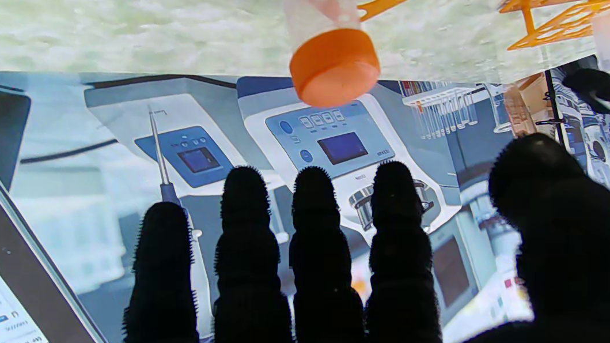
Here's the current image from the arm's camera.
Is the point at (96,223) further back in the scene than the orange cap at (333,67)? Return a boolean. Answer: true
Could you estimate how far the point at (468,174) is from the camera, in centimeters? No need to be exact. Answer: ~109 centimeters
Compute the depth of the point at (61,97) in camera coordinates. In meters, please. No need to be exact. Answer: ~0.45 meters
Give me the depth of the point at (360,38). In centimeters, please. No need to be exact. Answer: ~11 centimeters
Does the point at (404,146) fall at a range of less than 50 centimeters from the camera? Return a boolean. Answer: false
